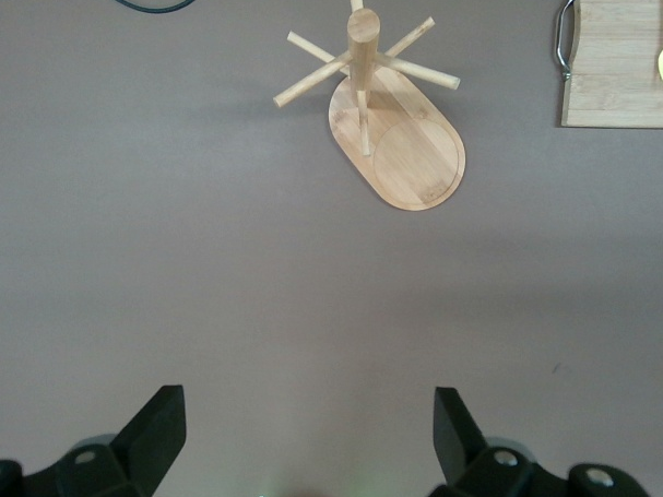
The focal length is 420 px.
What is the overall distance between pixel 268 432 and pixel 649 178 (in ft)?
2.254

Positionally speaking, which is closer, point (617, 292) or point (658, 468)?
point (617, 292)

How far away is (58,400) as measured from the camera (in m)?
0.691

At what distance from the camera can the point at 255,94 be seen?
601 millimetres

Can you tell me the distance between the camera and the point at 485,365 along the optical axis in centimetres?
64.7

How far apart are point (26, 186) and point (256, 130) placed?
0.361 metres

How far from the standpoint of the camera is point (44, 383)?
27.08 inches

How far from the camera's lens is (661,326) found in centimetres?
62.4

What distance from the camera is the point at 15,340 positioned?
0.678m

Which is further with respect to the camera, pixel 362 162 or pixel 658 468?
pixel 658 468

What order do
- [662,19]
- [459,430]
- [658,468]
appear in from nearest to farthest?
[459,430], [662,19], [658,468]

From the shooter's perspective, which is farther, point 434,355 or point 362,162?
point 434,355

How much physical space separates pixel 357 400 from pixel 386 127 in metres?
0.417

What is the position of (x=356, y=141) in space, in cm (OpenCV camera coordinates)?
(3.5, -15.0, 59.6)

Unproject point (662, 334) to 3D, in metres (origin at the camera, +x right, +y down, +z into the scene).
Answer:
(0.498, 0.130, 0.626)

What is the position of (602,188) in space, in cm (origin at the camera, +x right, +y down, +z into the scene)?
(38.7, -8.6, 59.7)

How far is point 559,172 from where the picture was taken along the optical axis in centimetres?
59.7

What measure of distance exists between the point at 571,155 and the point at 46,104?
0.760 metres

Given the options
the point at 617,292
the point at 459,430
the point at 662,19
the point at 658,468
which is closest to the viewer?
the point at 459,430

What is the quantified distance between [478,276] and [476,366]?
14.2 cm

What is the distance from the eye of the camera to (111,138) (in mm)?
621

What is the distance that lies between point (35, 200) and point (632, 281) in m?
0.903

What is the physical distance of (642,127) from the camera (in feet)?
1.882
